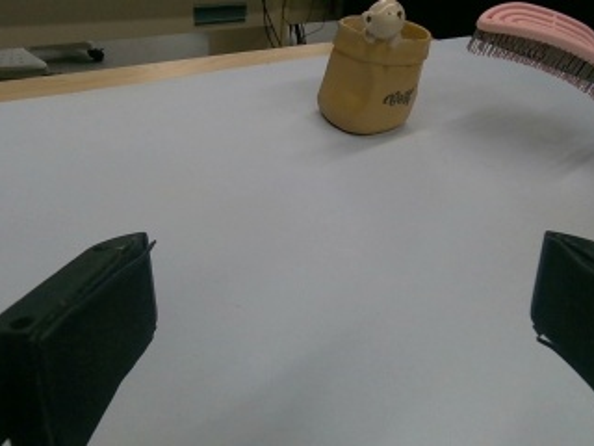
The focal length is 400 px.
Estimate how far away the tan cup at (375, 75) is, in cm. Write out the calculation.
True span ≈ 7.5 cm
Edge pixels: (329, 62), (416, 88)
Apparent span = √((416 − 329)² + (88 − 62)²) = 91 px
Distance = focal length × true span ÷ apparent span = 400 × 7.5 ÷ 91 = 33.0 cm
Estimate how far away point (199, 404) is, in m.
0.154
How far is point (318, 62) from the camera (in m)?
0.474
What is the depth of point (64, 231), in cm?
21.6
